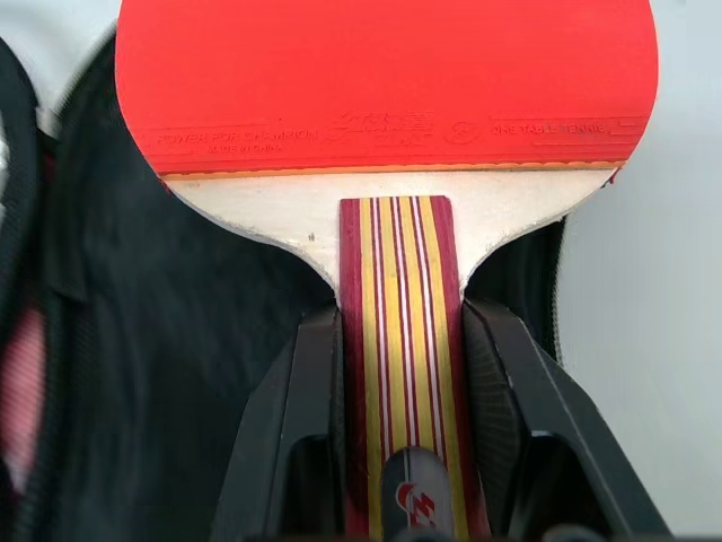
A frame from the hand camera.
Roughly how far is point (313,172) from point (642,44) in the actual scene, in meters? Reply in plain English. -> distance from point (313,172) to point (642,44) is roughly 0.089 m
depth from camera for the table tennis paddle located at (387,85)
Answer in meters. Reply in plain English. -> The table tennis paddle located at (387,85) has a depth from the camera of 0.109 m.
